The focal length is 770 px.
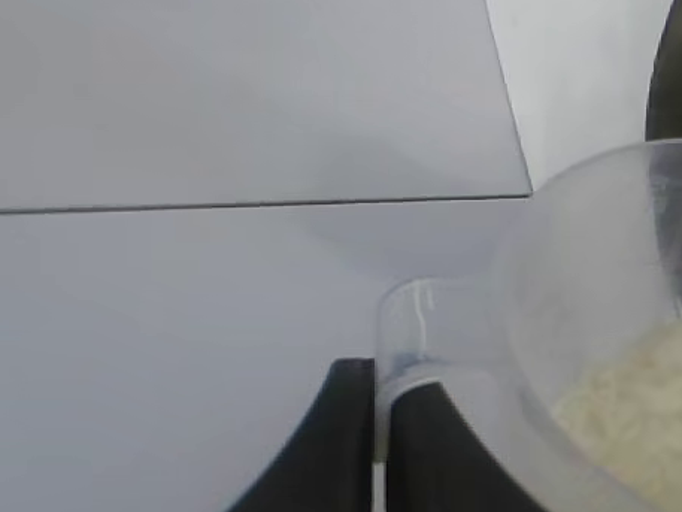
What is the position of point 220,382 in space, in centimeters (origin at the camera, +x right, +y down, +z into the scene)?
(-6.3, 6.7, 41.5)

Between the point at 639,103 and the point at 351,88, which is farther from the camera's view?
the point at 351,88

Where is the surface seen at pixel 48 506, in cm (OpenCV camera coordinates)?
(-13.4, 11.5, 37.0)

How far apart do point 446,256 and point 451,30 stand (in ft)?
0.580

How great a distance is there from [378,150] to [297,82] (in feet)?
0.220

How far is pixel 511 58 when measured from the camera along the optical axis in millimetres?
544

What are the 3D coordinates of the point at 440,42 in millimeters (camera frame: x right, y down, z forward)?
(72, -153, 545)

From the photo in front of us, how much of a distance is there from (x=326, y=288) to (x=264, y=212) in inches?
2.26

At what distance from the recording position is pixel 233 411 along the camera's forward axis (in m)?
0.412

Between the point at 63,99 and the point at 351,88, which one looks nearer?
the point at 63,99

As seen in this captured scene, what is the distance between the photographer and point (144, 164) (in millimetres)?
442

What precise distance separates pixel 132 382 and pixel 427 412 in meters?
0.326

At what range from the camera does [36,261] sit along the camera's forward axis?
0.406 meters

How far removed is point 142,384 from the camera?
402mm

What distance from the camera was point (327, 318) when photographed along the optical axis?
44.7cm

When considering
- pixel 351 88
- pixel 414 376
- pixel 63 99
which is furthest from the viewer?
pixel 351 88

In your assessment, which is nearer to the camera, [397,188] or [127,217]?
[127,217]

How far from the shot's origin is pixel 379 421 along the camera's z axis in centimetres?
10.7

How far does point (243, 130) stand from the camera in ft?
1.542

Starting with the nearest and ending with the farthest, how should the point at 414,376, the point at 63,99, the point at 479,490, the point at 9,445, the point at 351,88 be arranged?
the point at 479,490 → the point at 414,376 → the point at 9,445 → the point at 63,99 → the point at 351,88

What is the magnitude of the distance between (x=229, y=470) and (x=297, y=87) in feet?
0.780

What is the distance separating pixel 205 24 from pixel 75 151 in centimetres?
11.9

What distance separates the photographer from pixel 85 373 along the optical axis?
39.6cm
